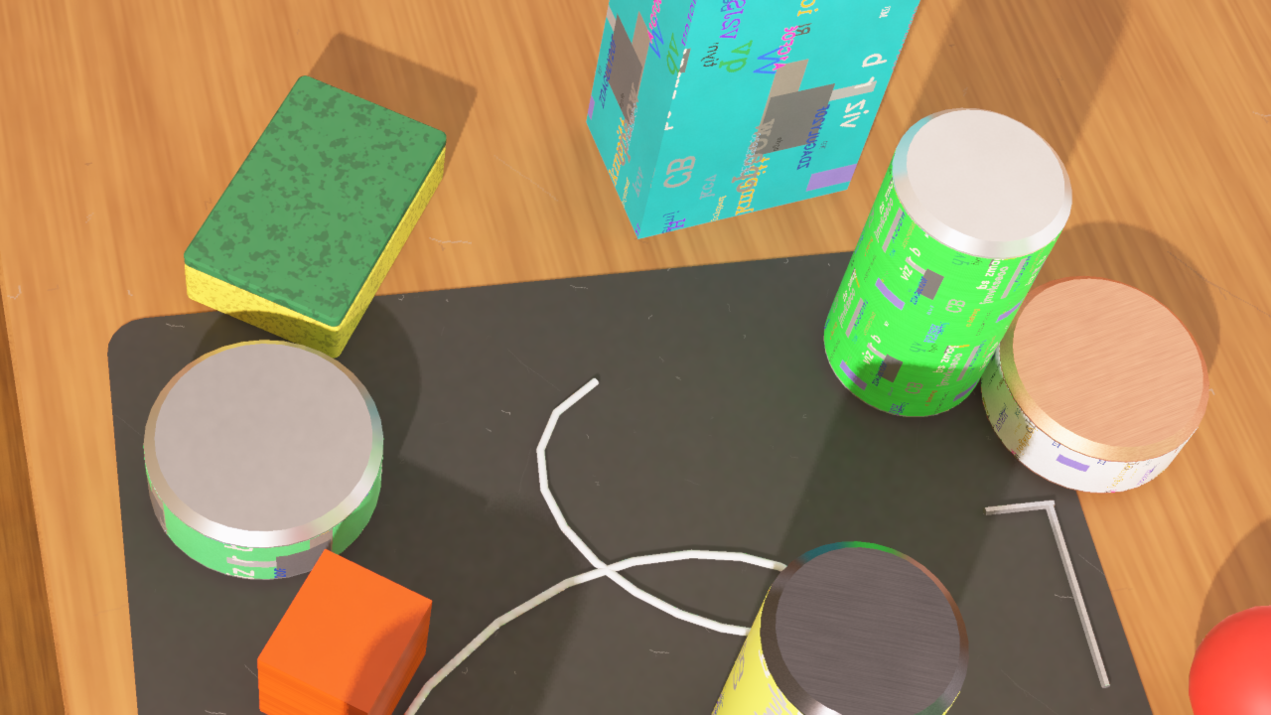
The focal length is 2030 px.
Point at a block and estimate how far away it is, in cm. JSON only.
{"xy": [344, 643], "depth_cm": 68.0}
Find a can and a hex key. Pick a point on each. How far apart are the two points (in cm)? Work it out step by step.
Can: pixel (945, 260), depth ≈ 71.9 cm
Hex key: pixel (1068, 572), depth ≈ 78.3 cm
Gap in the image plane ≈ 13.0 cm
Depth gap = 78.3 − 71.9 = 6.4 cm
Distance = √(gap in the image plane² + depth gap²) = √(13.0² + 6.4²) = 14.5 cm
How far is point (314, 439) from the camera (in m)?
0.73
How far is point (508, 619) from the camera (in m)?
0.74
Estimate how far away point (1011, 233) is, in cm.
71.3
